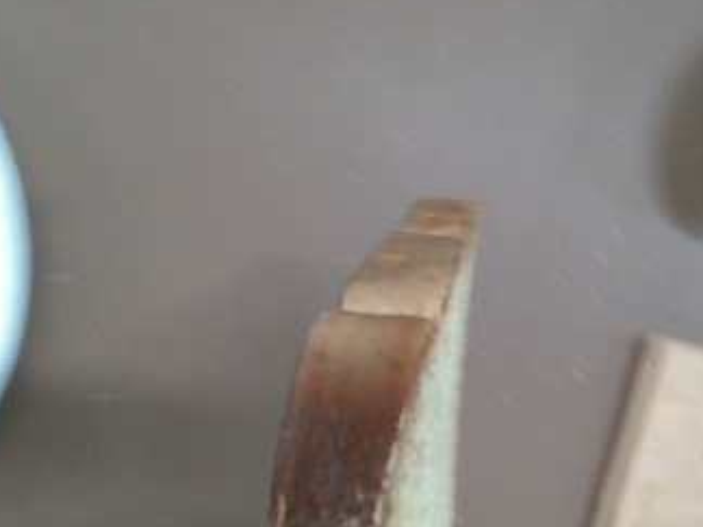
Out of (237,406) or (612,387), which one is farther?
(612,387)

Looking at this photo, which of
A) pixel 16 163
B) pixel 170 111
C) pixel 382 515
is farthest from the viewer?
pixel 170 111

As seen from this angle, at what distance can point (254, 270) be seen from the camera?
0.367 metres

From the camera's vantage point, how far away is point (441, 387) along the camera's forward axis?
0.176 m

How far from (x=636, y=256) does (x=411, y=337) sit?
1.237ft

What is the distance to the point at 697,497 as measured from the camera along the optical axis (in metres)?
0.528

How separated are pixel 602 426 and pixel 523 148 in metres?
0.179

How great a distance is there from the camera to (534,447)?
1.531 ft

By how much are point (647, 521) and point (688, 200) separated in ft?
0.661

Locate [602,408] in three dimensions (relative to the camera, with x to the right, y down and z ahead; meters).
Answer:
(0.150, 0.087, 0.491)

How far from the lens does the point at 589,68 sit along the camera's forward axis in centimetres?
44.7

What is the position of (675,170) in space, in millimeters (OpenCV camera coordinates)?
(193, -55, 493)

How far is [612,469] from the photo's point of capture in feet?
1.637

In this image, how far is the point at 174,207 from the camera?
0.346m

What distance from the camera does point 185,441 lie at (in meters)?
0.362

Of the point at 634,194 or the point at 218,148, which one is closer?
the point at 218,148

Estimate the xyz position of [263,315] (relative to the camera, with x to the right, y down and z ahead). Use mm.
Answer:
(-38, 23, 372)

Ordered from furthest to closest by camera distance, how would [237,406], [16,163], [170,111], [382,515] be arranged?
[237,406]
[170,111]
[16,163]
[382,515]

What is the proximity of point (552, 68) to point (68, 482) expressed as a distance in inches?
11.94

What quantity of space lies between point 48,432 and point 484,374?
0.218 metres

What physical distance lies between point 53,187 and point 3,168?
0.132 ft

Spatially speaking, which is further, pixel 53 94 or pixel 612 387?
pixel 612 387

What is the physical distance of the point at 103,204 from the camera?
33.3 cm
